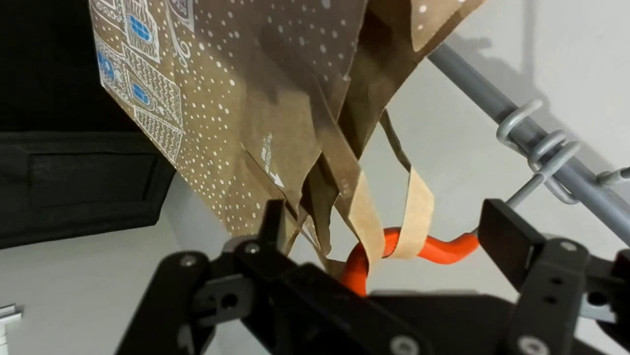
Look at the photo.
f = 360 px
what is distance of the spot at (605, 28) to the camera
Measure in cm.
45.9 centimetres
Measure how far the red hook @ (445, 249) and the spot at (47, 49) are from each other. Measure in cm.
121.4 centimetres
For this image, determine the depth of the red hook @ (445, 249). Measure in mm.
254 millimetres
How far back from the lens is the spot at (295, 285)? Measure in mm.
90 millimetres
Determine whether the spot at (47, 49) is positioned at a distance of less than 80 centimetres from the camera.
no
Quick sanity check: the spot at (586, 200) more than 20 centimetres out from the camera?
yes
